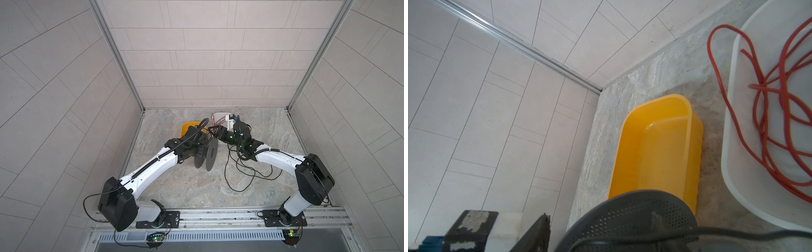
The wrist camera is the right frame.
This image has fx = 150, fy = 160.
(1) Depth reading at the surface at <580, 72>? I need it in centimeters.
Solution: About 69.0 cm
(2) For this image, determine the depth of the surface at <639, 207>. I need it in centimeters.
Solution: About 14.9 cm
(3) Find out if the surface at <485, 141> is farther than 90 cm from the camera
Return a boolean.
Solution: False
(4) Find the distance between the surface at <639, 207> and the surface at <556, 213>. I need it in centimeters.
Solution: About 58.1 cm
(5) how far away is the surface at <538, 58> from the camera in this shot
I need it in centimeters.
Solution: About 61.4 cm
